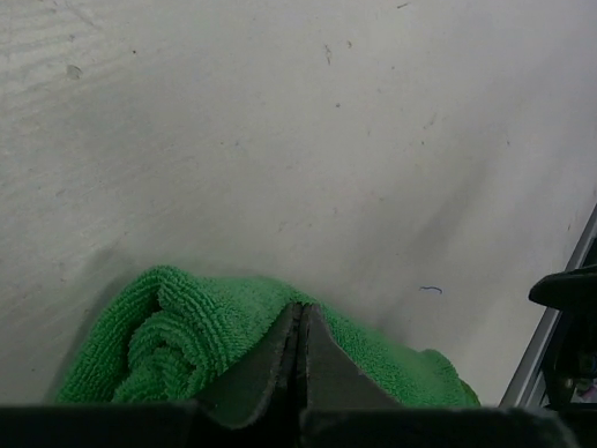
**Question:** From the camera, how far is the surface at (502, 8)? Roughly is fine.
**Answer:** 294 millimetres

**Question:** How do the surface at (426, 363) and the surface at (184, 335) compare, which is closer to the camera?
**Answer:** the surface at (184, 335)

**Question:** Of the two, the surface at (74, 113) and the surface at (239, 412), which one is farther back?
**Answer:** the surface at (74, 113)

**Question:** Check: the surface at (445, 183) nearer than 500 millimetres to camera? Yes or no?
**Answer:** yes

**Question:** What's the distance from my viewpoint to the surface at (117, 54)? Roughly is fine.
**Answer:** 125 millimetres

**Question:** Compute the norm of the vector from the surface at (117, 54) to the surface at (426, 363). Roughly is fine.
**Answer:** 146 millimetres

